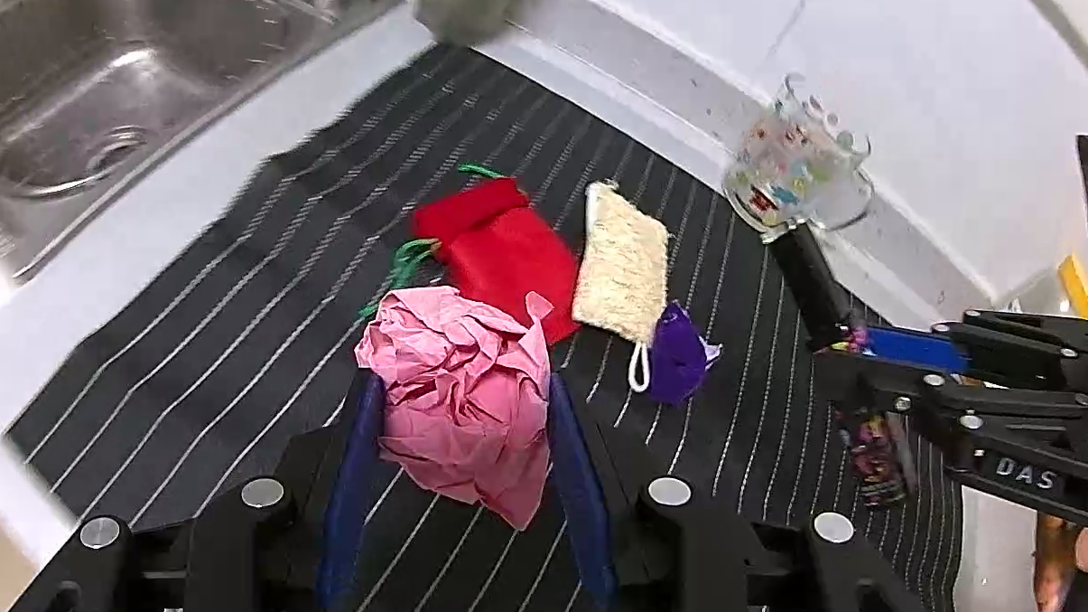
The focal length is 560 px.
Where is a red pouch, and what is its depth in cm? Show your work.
Pixel: (505, 246)
Edges: (453, 194), (567, 336)
Size in the image = sqrt((567 - 453)^2 + (336 - 194)^2) = 182 px
Actual size ≈ 10.0 cm
Distance = focal length * actual size / size in the image = 560 * 10.0 / 182 = 30.8 cm
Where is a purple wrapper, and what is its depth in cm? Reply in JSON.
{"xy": [676, 354], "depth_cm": 28.0}
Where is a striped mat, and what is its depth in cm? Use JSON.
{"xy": [243, 327], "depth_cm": 26.1}
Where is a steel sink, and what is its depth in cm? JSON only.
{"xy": [80, 65], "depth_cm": 48.7}
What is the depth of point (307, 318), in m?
0.273
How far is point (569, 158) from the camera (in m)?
0.396
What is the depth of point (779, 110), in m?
0.351
